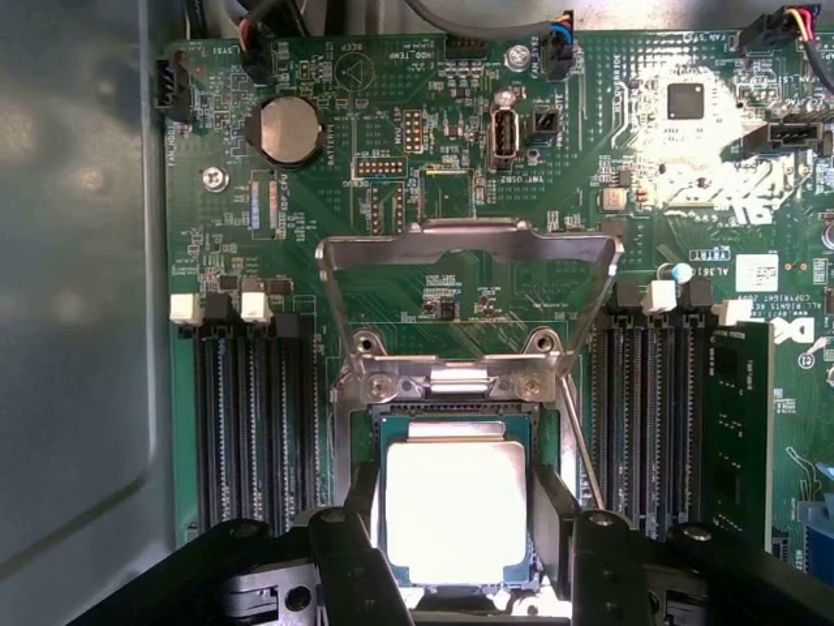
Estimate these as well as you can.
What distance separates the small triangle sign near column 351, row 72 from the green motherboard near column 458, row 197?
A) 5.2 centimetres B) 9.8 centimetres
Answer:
A
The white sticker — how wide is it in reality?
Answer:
1.4 centimetres.
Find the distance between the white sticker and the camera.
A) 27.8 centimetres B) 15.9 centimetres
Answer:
B
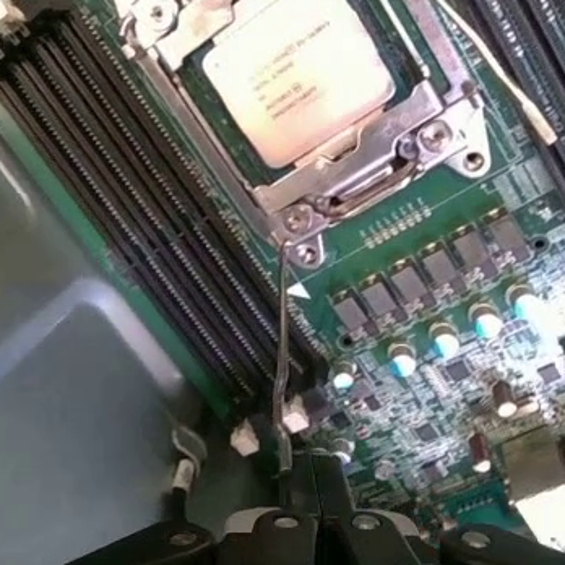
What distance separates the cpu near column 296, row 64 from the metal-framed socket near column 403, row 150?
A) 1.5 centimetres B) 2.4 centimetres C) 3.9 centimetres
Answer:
C
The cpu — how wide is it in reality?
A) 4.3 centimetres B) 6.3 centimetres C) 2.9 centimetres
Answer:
A
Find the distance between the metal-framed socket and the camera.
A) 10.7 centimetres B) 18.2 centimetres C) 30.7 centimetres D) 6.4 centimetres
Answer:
B
